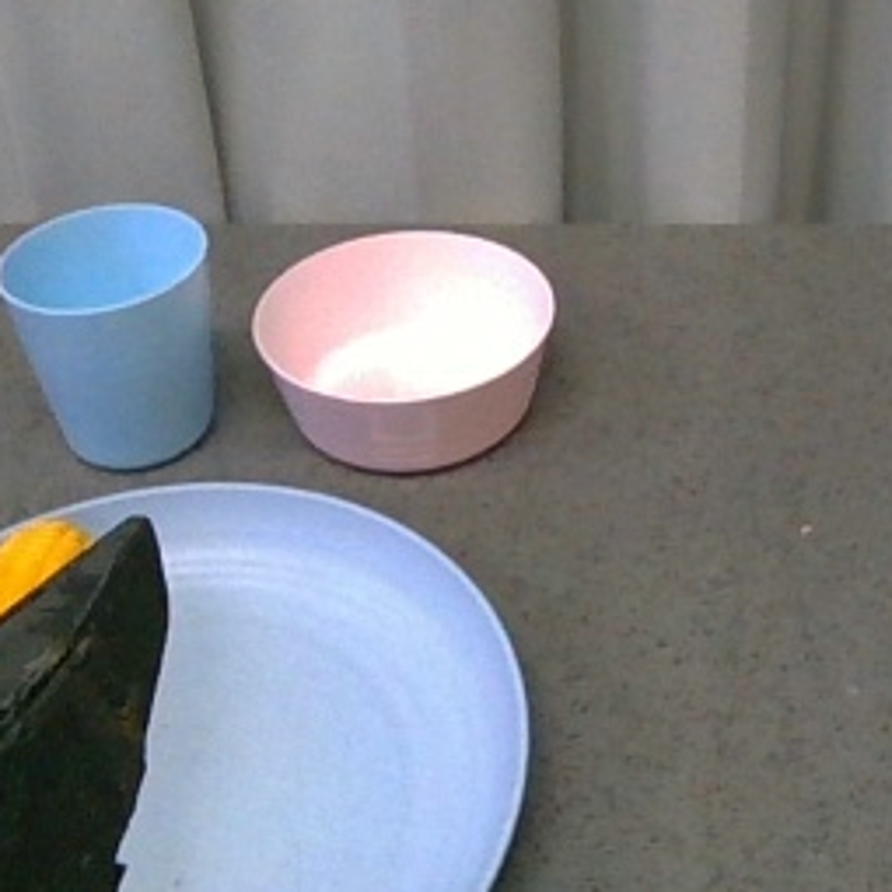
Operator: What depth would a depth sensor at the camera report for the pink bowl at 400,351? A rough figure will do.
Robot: 0.61 meters.
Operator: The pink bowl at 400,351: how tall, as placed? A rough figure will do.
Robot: I'd say 0.05 meters.
